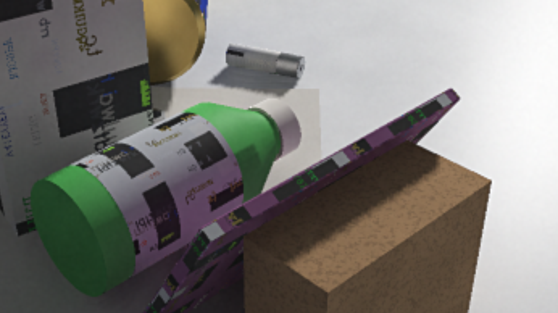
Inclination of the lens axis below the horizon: 33 deg
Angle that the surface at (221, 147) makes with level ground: 41 deg
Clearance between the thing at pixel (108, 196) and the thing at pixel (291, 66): 9.3 centimeters
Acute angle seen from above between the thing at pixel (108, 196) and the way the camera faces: 44 deg
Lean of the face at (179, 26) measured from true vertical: 0 deg
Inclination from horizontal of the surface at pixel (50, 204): 90 deg
